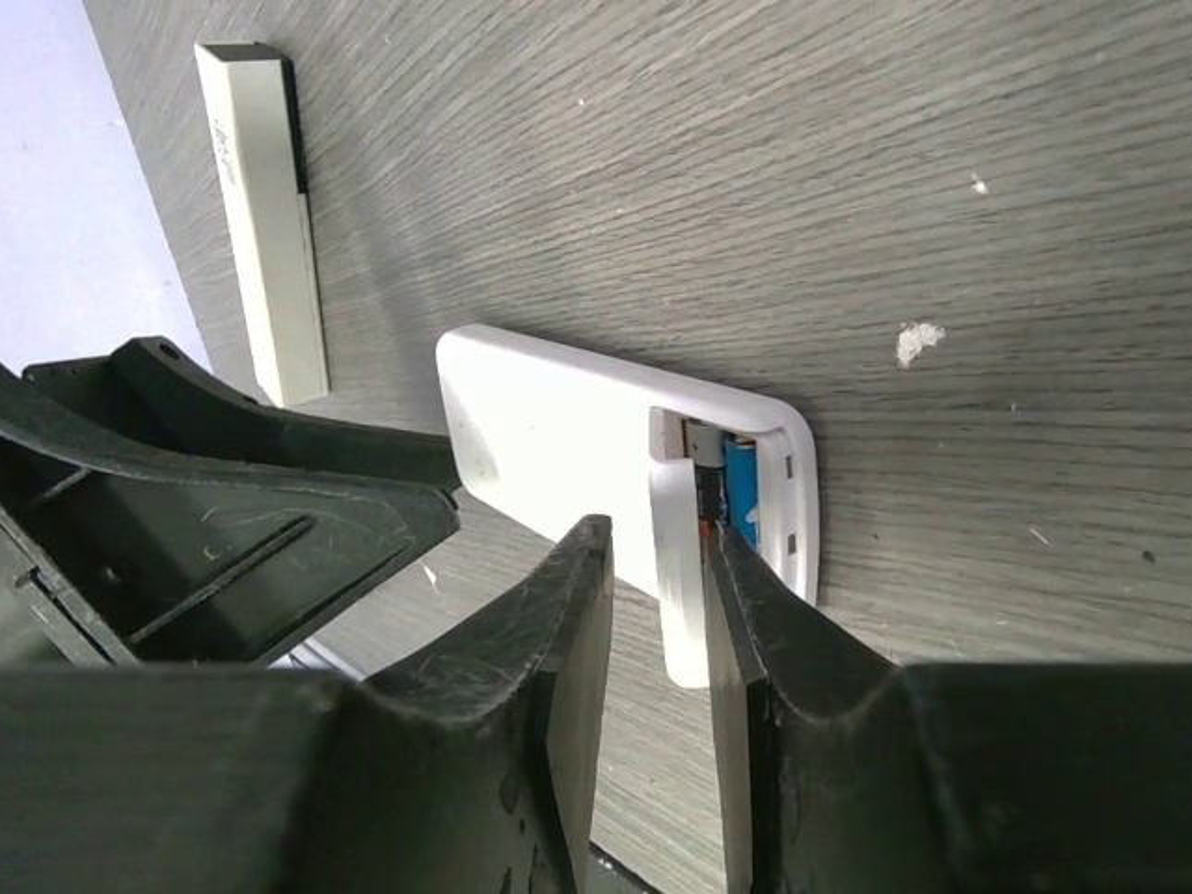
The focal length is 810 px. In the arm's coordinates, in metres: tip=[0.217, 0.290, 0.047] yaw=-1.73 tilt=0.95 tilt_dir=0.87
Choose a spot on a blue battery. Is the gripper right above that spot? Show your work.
Blue battery: at (736, 447)
Spot straight below the gripper: (732, 507)
Offset right in the picture ≈ -0.003 m
Offset up in the picture ≈ 0.012 m
Picture right, in the arm's axes = (cos(yaw), sin(yaw)) = (cos(-1.73), sin(-1.73)) = (-0.159, -0.987)
Picture up, in the arm's axes = (-sin(yaw), cos(yaw)) = (0.987, -0.159)
Move = offset right * picture right + offset up * picture up = -0.003 * (-0.159, -0.987) + 0.012 * (0.987, -0.159) = (0.012, 0.001) m
Goal = tip + move = (0.217, 0.290) + (0.012, 0.001) = (0.229, 0.291) m
Length of the move = sqrt(0.012^2 + 0.001^2) = 0.012 m
Lined up (within 0.02 m)? 0.012 < 0.02, so yes
